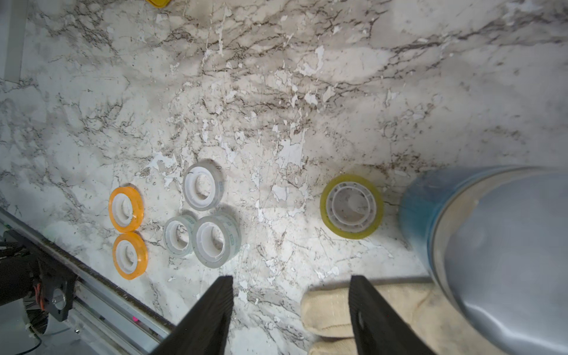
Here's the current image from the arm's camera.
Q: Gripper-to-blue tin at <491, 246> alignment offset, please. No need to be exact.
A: Right by 0.07 m / up by 0.04 m
